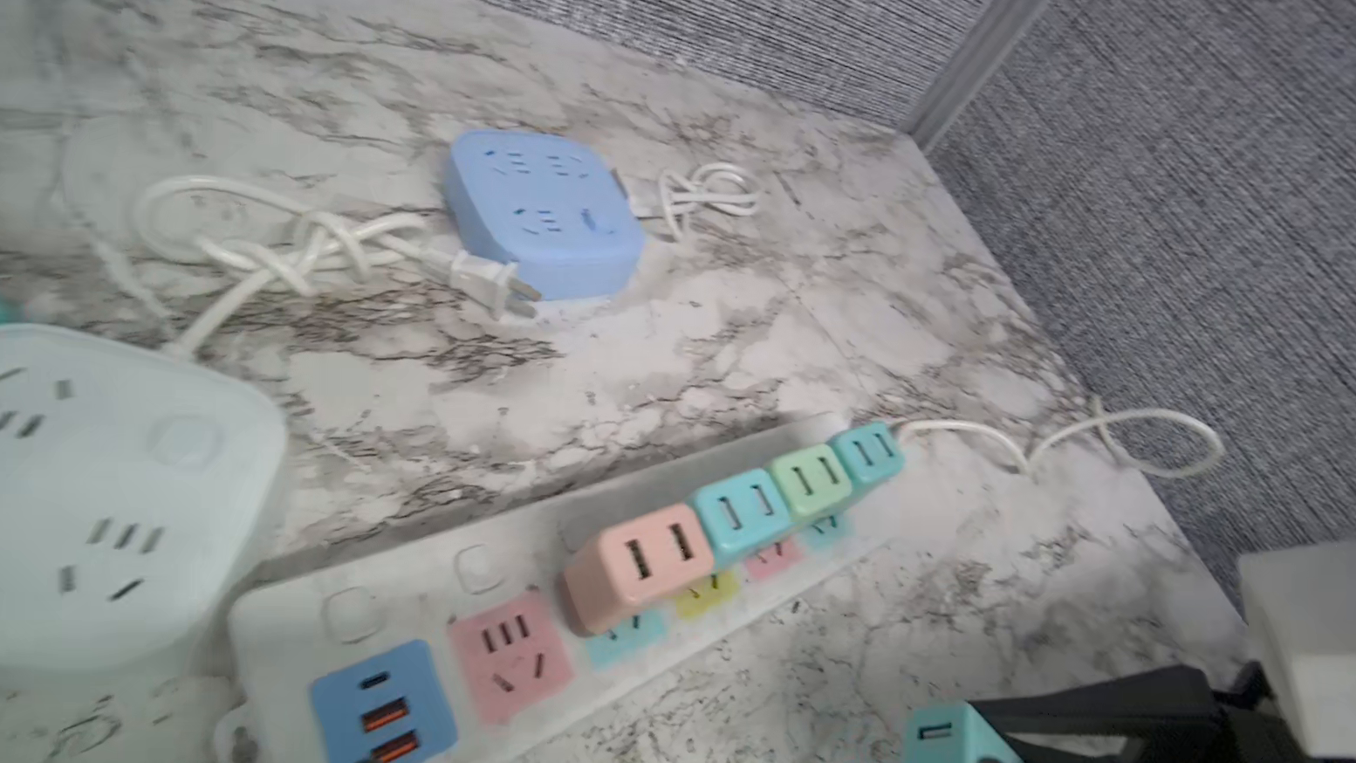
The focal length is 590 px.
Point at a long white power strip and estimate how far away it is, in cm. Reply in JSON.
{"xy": [418, 650], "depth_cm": 18.6}
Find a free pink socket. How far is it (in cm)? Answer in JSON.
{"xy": [505, 643], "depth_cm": 20.0}
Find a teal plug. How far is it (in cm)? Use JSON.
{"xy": [954, 738], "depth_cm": 17.5}
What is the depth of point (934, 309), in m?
0.520
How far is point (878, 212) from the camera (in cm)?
56.3
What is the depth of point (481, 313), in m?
0.298
